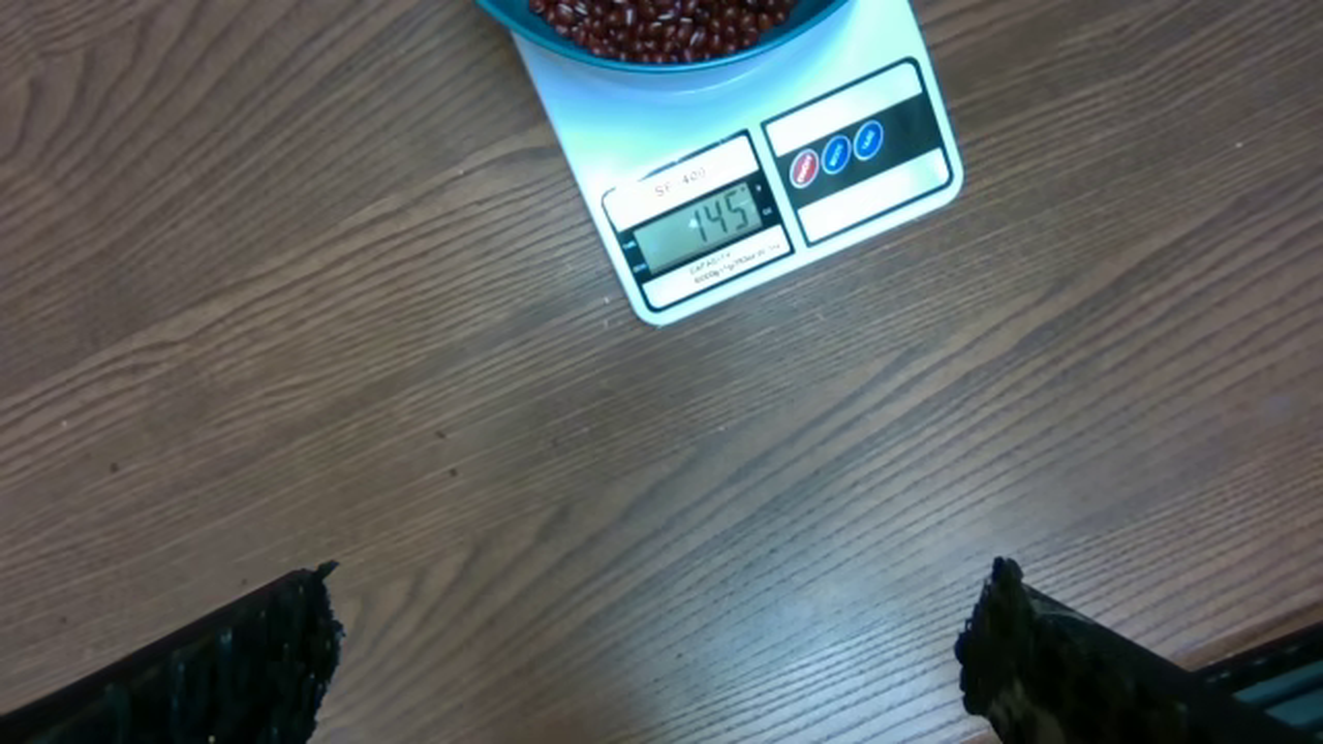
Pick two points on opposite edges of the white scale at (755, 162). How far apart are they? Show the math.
Real span ≈ 15.3 cm
Opposite edges: (580, 187), (922, 41)
Span in the image = sqrt((922 - 580)^2 + (187 - 41)^2) = 372 px
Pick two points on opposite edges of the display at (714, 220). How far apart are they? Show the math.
Real span ≈ 5.1 cm
Opposite edges: (643, 251), (753, 204)
Span in the image = sqrt((753 - 643)^2 + (251 - 204)^2) = 120 px
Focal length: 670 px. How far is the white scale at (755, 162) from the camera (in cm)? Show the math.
Distance = focal length * real span / span in the image = 670 * 15.3 / 372 = 27.6 cm
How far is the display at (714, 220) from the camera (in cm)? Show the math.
Distance = focal length * real span / span in the image = 670 * 5.1 / 120 = 28.5 cm
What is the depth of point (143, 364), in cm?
32.2
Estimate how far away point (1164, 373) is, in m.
0.306
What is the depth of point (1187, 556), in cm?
31.7
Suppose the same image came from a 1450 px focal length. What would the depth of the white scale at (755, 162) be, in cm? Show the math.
Distance = focal length * real span / span in the image = 1450 * 15.3 / 372 = 59.6 cm
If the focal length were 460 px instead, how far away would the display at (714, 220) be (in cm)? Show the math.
Distance = focal length * real span / span in the image = 460 * 5.1 / 120 = 19.6 cm
